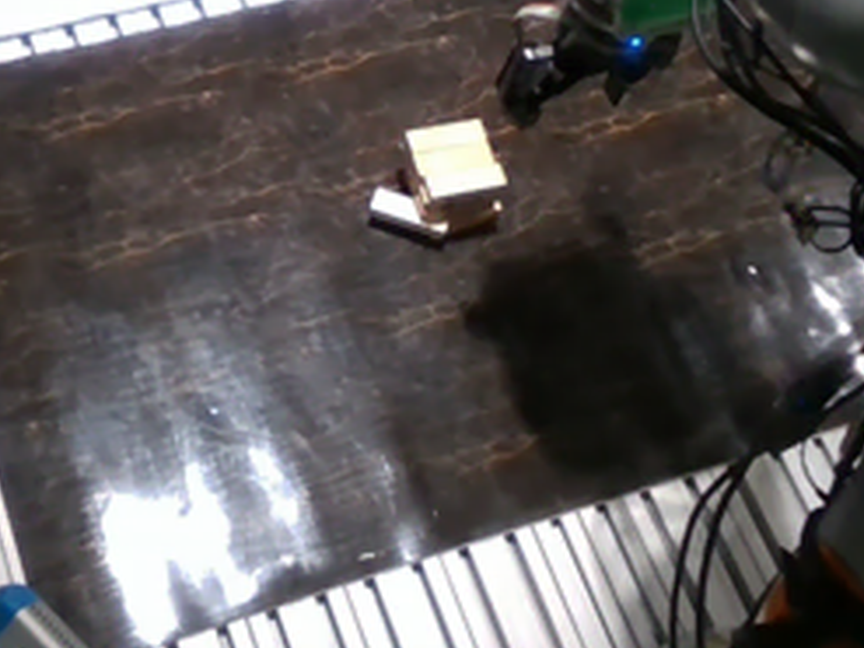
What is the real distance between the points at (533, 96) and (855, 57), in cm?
44.6
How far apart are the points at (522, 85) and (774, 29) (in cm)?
36.7
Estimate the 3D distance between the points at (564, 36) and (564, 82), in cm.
4.6
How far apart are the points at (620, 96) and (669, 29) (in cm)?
9.4
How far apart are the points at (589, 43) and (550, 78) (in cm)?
6.7
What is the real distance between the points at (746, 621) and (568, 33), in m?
0.468
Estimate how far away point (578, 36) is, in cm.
121.0
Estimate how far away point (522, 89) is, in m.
1.256
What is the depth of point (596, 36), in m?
1.197
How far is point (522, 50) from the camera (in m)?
1.235
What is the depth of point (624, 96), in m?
1.334
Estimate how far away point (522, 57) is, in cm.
123.7
